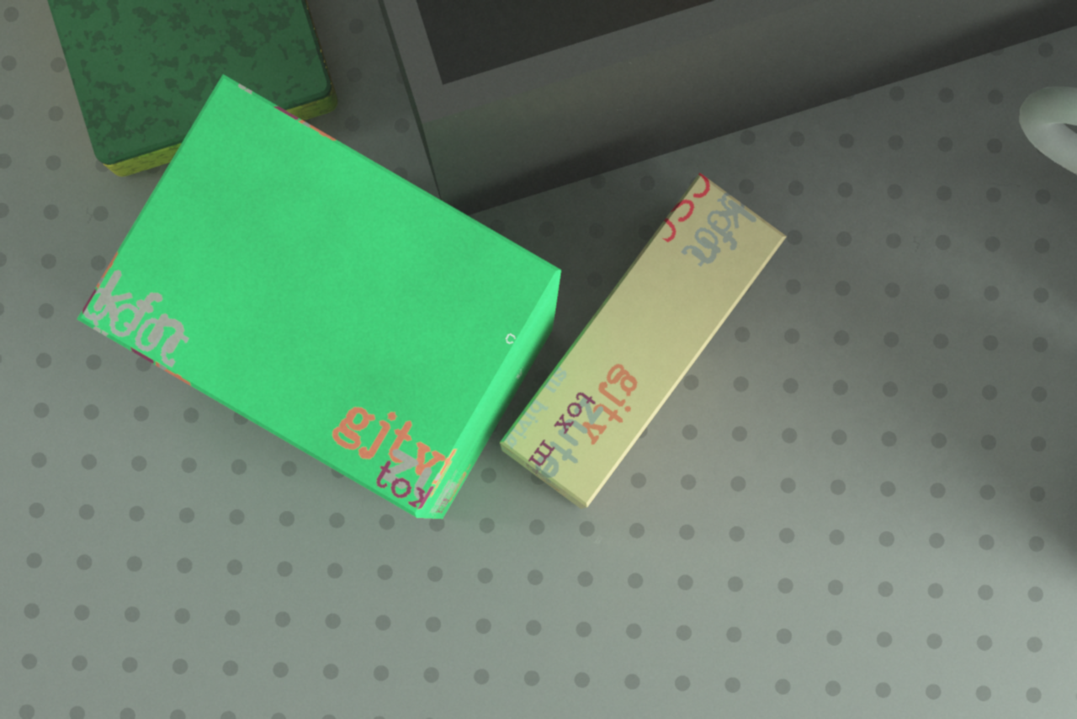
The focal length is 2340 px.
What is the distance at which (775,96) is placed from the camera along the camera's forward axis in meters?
0.65

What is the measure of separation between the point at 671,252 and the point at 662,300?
0.01 meters

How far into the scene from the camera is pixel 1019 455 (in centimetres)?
68.6

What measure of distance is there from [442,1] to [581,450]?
0.510 ft

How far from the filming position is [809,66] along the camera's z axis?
61.1cm

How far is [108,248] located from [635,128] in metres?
0.17

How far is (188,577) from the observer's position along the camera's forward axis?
68.2 cm

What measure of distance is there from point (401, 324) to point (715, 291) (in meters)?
0.12

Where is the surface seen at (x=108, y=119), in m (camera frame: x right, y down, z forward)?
(-0.122, -0.068, 0.662)

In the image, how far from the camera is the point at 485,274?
1.713ft

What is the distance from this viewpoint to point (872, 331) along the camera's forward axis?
68.8 centimetres

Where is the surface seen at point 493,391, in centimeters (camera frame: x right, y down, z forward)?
(-1.0, 0.7, 53.6)

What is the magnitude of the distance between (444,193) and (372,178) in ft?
0.36

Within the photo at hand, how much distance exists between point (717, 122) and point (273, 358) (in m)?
0.19

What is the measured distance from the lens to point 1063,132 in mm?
660

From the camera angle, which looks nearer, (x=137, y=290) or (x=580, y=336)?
(x=137, y=290)

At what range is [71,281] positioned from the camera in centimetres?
68.8

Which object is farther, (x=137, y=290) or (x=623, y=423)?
(x=623, y=423)

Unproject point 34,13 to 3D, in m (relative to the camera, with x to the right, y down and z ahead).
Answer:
(-0.149, -0.102, 0.693)

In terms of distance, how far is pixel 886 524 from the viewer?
26.95 inches
